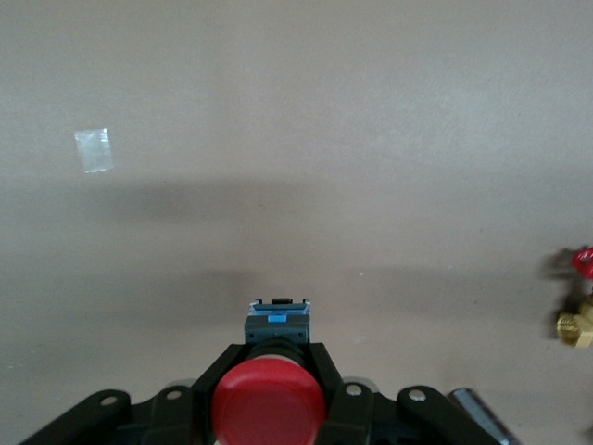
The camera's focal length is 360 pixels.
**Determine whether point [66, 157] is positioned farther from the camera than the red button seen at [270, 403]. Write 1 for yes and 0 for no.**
1

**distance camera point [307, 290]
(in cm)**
Somewhere near 28.0 cm.

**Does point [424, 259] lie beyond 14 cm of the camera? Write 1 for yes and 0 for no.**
1

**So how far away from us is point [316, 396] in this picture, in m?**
About 0.119 m.

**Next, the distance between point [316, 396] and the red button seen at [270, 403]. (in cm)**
Estimated: 1.5 cm.

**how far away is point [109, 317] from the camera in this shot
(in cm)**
About 28.6 cm.

